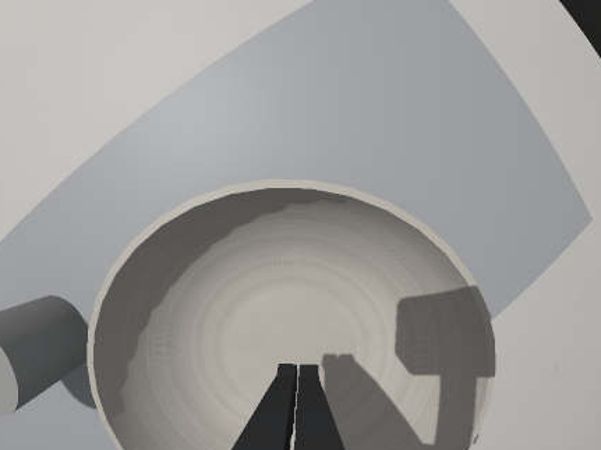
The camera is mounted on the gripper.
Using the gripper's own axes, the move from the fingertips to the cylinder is 12.1 cm to the left, 0.3 cm down and 1.3 cm back.
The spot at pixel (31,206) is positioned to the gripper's left.
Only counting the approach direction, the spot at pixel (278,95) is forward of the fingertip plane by 9.6 cm.
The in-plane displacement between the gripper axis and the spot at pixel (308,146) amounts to 0.0 cm to the right and 6.1 cm up.
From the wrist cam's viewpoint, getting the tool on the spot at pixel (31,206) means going up.
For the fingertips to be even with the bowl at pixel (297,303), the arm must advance 5.4 cm.
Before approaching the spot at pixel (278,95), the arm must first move 1.5 cm to the left and 8.6 cm up.
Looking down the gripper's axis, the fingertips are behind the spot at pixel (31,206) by 6.5 cm.
